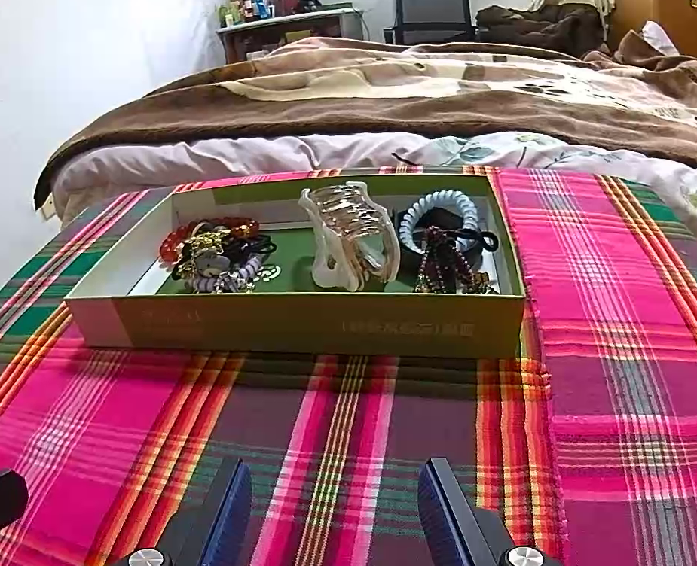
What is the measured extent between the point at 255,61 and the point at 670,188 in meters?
1.01

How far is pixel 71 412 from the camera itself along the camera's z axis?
8.03 inches

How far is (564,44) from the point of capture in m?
1.97

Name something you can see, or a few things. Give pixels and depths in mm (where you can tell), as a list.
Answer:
- green box (306,321): 212 mm
- pale coil hair tie (435,213)
- bed (411,100): 882 mm

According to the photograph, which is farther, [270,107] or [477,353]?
[270,107]

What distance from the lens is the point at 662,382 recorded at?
182 mm

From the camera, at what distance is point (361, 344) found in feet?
0.71

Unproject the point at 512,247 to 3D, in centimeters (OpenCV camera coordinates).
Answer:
(8.1, -2.0, 22.2)

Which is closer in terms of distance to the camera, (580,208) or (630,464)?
(630,464)

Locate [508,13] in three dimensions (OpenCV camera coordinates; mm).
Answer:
(836, -1457, 2053)

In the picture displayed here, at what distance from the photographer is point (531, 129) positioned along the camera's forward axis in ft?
2.25

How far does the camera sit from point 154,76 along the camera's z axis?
73.99 inches

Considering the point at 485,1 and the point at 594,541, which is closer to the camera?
the point at 594,541

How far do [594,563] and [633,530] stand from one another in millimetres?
22

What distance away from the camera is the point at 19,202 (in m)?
1.26

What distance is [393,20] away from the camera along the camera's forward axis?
8.154 feet

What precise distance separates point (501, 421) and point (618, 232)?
210 mm

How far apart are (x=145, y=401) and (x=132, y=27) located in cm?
209.3
